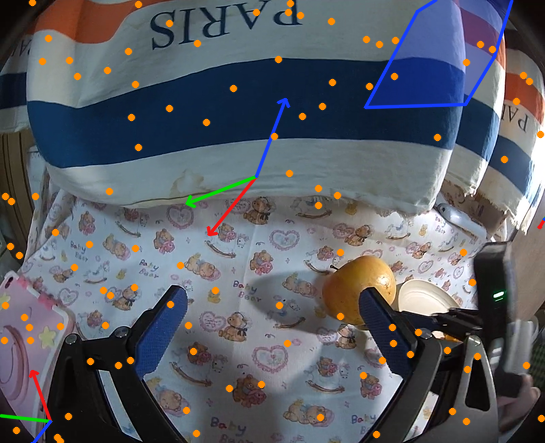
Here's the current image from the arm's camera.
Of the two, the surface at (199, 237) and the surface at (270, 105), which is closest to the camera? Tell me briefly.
Should be the surface at (270, 105).
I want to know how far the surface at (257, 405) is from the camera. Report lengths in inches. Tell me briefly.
Estimated at 5.4 in.
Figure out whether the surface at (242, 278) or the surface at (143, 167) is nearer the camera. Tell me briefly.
Looks like the surface at (143, 167).
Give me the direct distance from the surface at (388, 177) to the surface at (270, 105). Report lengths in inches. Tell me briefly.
I'd say 3.8 in.
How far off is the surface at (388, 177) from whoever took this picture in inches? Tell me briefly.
Around 4.8 in.
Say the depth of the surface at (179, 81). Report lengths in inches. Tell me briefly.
4.8 in, roughly.
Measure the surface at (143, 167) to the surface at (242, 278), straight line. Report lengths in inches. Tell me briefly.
roughly 7.0 in
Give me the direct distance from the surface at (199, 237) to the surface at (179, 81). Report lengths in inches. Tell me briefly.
I'd say 7.1 in.
